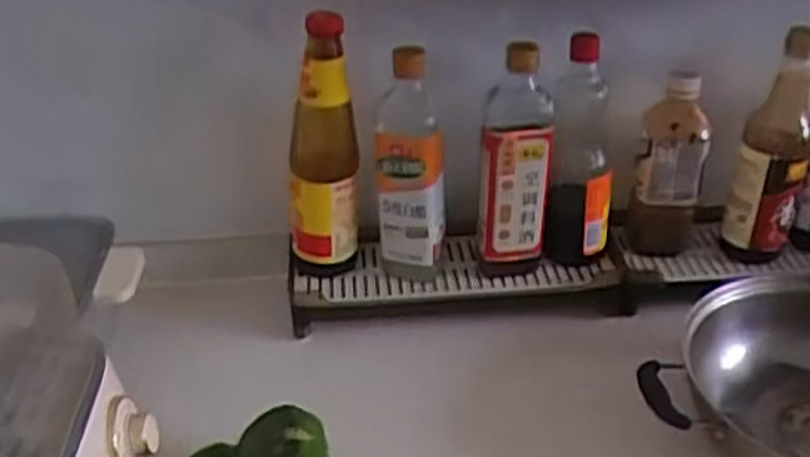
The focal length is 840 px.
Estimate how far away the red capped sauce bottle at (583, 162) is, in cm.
81.4
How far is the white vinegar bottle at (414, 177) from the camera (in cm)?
80.7
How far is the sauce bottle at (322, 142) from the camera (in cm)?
80.6
